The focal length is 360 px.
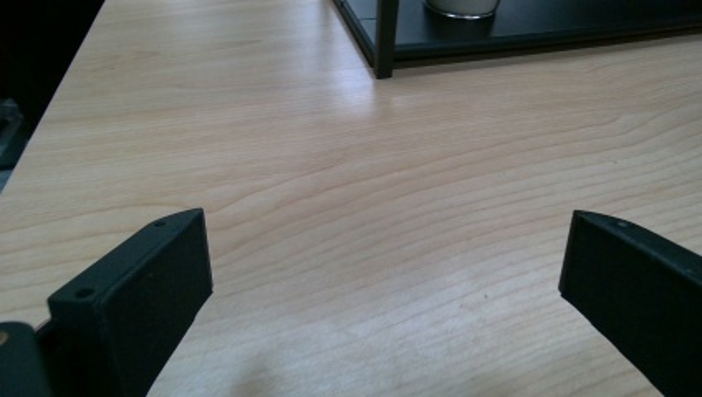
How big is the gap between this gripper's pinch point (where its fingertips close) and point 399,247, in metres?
0.03

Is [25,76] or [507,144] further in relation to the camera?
[25,76]

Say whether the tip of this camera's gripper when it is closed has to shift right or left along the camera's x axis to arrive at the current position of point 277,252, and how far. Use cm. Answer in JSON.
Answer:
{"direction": "left", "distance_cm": 3.8}

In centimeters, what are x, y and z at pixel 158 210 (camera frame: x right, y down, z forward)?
(-8.2, 0.6, 15.3)

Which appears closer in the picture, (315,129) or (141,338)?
(141,338)

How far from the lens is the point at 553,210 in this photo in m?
0.15

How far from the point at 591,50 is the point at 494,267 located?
211 millimetres

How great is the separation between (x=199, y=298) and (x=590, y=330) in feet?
0.40

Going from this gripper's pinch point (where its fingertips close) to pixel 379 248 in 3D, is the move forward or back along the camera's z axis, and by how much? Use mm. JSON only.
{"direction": "forward", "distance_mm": 27}

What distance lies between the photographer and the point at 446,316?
0.12 meters

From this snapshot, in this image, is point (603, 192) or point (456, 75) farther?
point (456, 75)

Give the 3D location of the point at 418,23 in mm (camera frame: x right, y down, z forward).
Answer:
(49, -124, 253)

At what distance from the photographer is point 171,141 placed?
18.3 cm

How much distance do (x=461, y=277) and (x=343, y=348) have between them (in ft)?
0.16

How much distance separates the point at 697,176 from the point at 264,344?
0.21 metres

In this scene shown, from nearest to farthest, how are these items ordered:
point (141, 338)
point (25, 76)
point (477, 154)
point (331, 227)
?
point (141, 338) < point (331, 227) < point (477, 154) < point (25, 76)

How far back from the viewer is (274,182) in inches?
6.43

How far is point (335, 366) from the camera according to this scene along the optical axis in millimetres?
111

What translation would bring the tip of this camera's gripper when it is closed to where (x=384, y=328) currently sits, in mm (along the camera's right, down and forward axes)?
(1, 37, 6)

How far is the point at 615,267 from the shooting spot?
0.247 ft

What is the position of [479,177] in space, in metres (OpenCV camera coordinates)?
(0.060, -0.009, 0.165)

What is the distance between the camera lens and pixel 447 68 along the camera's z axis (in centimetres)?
23.3

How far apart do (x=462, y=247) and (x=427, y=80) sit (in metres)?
0.12

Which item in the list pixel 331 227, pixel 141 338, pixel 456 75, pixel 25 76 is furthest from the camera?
pixel 25 76

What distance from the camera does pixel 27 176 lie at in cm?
16.7

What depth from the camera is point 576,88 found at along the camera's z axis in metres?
0.22

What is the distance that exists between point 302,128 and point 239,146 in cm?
3.4
